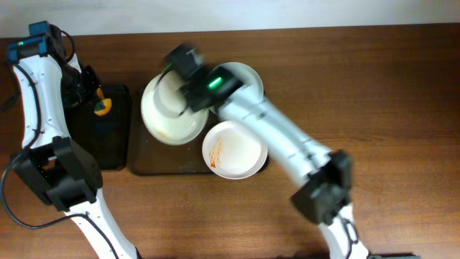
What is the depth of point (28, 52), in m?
0.580
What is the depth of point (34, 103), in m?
0.536
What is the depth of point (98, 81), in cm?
75.9
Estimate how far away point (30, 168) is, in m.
0.498
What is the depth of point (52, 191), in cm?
53.9
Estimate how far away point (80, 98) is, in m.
0.756
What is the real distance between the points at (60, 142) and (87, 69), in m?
0.321
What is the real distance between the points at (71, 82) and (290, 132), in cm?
48.8
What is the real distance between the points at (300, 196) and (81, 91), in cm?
54.0
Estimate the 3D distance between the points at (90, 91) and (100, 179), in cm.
26.3
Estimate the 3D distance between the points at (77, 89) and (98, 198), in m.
0.276
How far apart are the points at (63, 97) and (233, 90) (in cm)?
45.1
